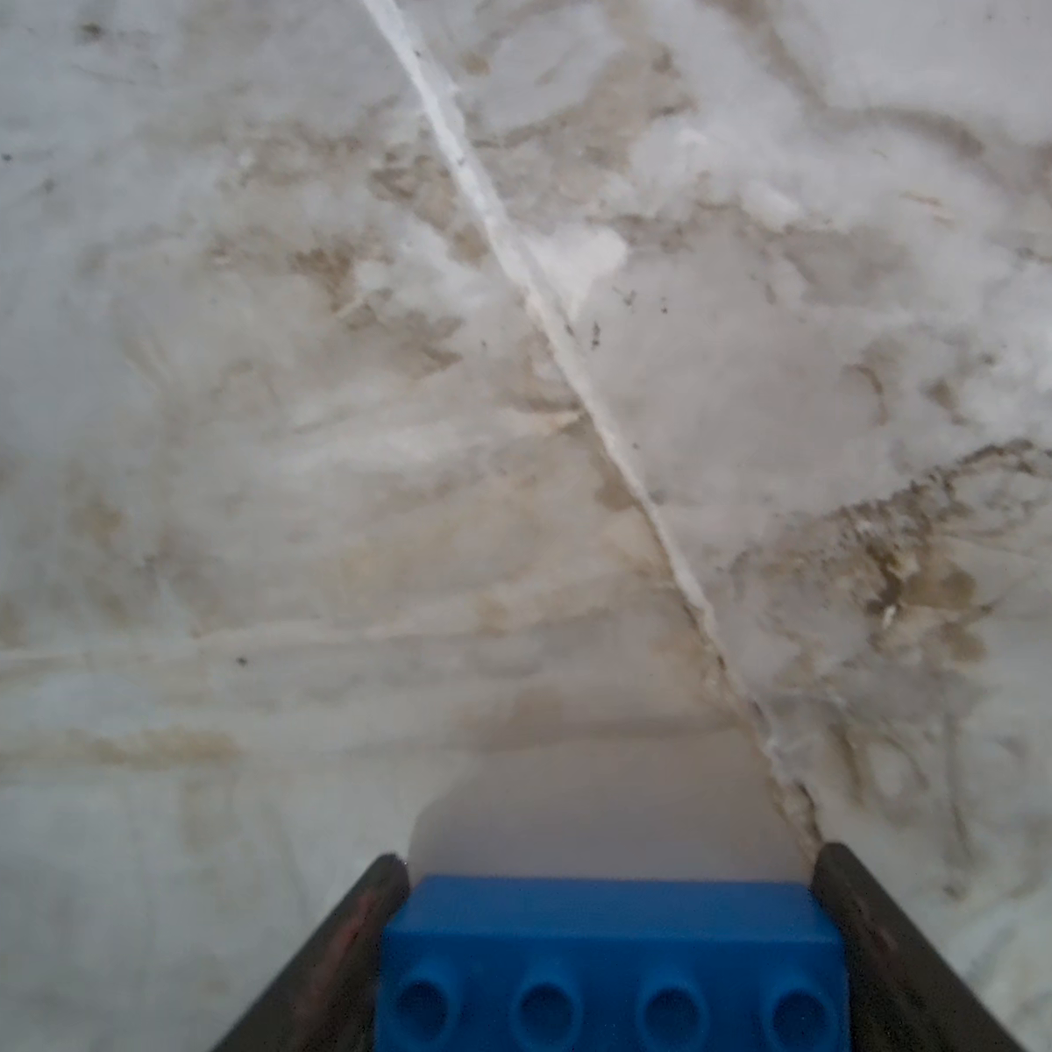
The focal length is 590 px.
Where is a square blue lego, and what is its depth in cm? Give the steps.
Location: (522, 966)
Edge pixels: (381, 963), (844, 963)
Apparent size = 844 − 381 = 463 px
Actual size ≈ 6.2 cm
Distance = focal length × actual size / apparent size = 590 × 6.2 / 463 = 7.9 cm
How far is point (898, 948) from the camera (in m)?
0.070
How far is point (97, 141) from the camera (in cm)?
11.9
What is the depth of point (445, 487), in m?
0.108
